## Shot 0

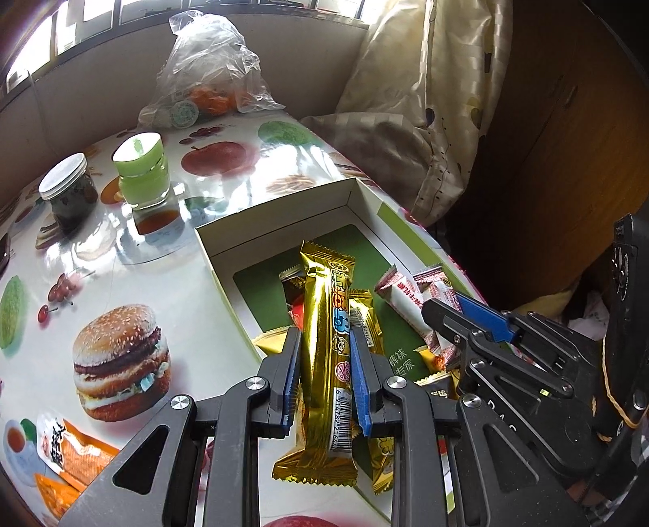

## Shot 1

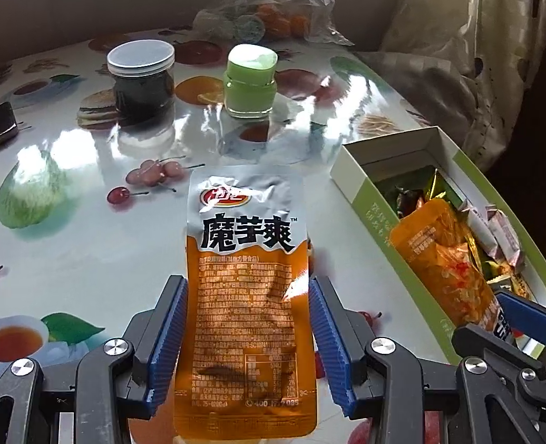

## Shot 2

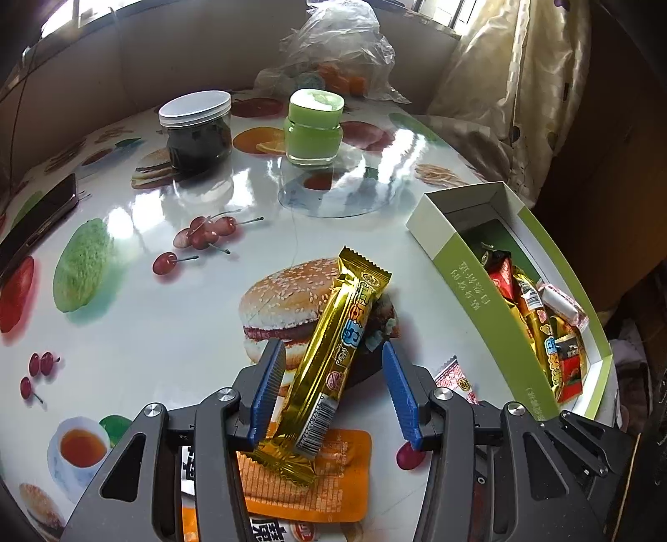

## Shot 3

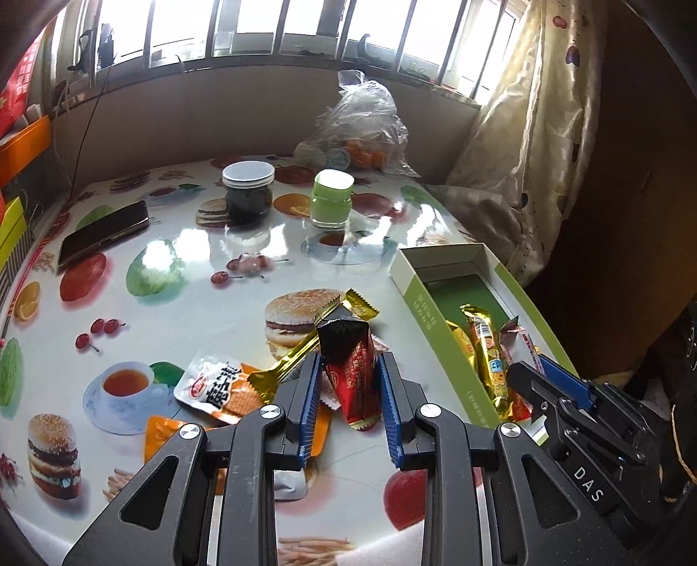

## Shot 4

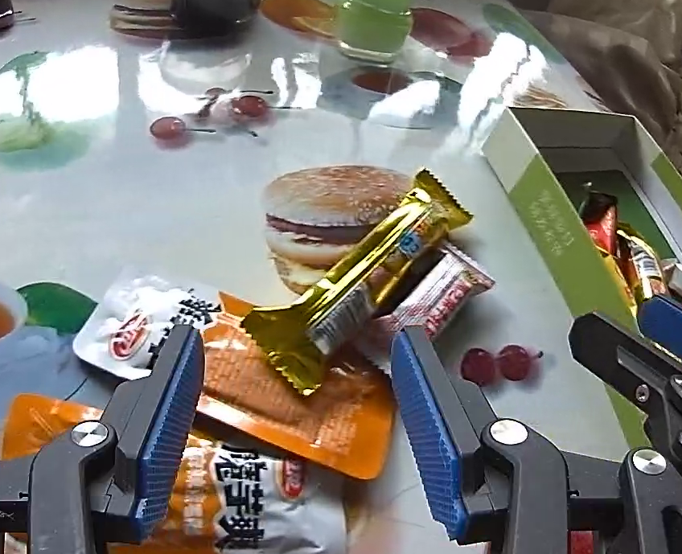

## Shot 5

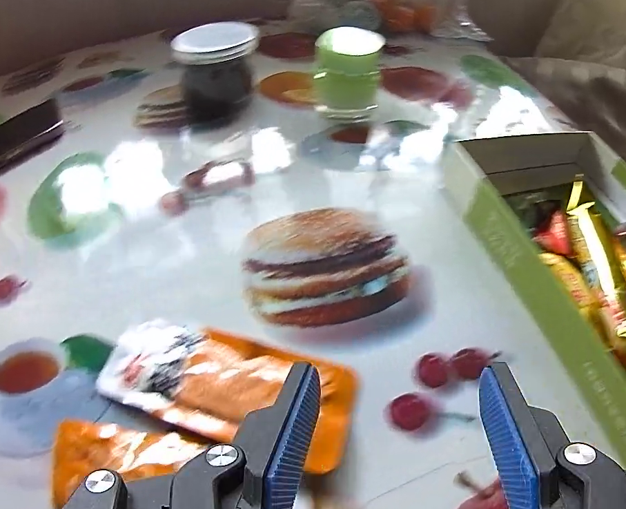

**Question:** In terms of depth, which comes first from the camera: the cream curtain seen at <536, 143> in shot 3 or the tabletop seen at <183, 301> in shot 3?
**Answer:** tabletop

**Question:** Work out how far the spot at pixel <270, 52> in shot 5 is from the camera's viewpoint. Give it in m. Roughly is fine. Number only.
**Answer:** 0.42

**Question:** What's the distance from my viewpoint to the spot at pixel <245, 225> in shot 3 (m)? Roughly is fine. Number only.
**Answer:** 0.32

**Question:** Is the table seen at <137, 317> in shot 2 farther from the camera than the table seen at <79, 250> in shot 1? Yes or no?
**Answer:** No.

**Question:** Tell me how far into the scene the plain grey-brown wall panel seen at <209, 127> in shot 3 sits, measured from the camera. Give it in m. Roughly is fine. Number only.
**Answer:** 0.42

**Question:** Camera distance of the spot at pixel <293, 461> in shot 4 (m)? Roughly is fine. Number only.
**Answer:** 0.16

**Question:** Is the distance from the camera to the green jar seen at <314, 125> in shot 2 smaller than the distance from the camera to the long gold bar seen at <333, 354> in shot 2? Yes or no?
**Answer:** No.

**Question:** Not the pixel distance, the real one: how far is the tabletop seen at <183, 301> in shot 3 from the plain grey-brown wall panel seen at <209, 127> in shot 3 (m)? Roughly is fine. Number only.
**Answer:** 0.41

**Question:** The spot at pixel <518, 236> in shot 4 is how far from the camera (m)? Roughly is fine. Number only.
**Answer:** 0.26

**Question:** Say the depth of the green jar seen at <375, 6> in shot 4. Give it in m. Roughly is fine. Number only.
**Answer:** 0.29

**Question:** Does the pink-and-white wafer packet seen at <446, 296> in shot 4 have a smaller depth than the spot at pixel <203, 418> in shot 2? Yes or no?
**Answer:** No.

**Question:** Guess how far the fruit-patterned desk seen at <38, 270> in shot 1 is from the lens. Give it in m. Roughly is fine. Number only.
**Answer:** 0.19

